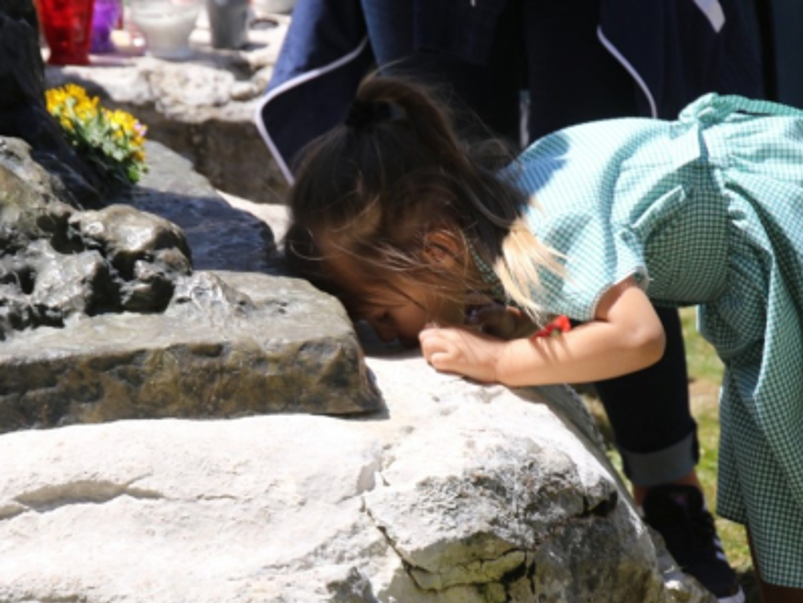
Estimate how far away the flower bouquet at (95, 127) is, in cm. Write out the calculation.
Endpoints: (45, 92), (146, 168)
Actual span ≈ 27.1 cm
Apparent span = sqrt((146 - 45)^2 + (168 - 92)^2) = 126 px
Focal length ≈ 3130 px
Distance from the camera = focal length * actual span / apparent span = 3130 * 27.1 / 126 = 673.2 cm
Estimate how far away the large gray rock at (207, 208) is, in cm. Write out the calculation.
Endpoints: (130, 191), (282, 269)
Actual span ≈ 34.6 cm
Apparent span = sqrt((282 - 130)^2 + (269 - 191)^2) = 171 px
Distance from the camera = focal length * actual span / apparent span = 3130 * 34.6 / 171 = 633.3 cm
